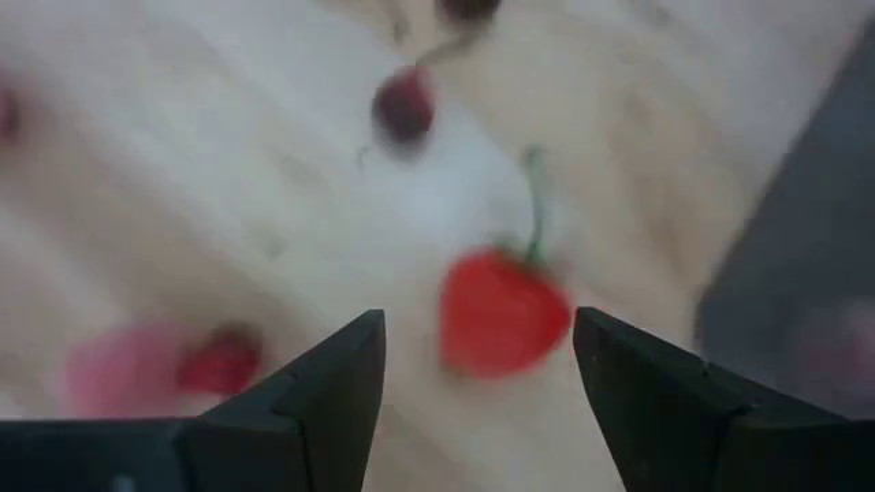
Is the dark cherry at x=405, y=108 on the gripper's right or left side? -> left
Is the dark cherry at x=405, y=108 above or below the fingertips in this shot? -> above
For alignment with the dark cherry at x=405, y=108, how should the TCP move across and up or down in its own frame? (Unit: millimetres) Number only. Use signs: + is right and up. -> (-22, 48)
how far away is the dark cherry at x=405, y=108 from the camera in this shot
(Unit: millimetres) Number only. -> 144
